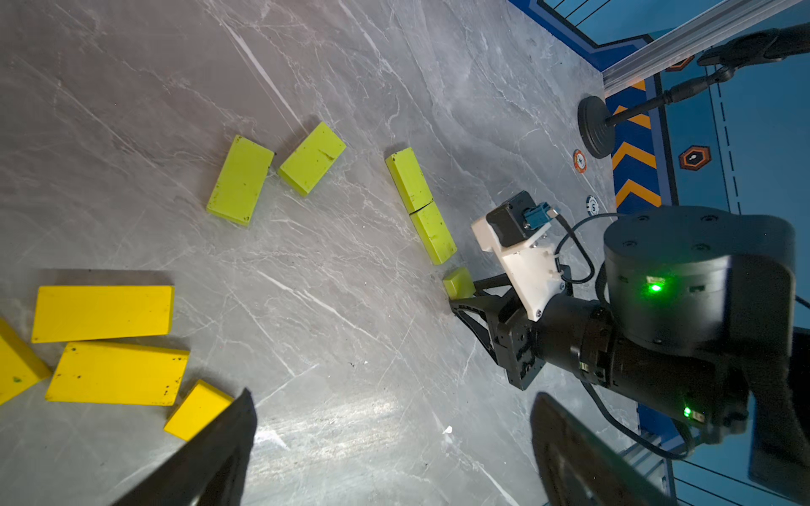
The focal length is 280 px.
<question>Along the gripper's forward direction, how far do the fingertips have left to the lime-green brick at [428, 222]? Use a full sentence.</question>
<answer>The forward distance from the fingertips along the approach axis to the lime-green brick at [428, 222] is 8.8 in.</answer>
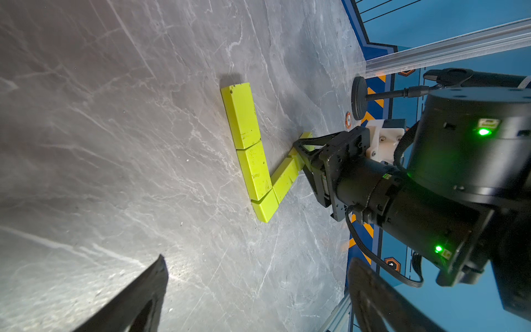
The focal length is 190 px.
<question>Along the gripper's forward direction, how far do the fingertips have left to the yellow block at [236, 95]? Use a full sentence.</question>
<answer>The forward distance from the fingertips along the approach axis to the yellow block at [236, 95] is 5.2 in.</answer>
